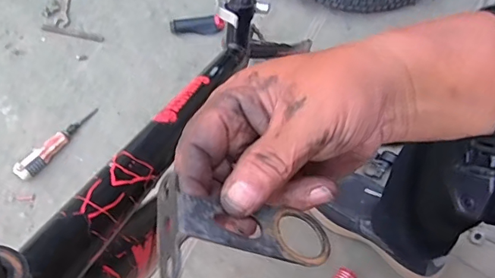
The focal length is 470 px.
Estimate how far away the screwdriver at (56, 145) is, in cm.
88.8
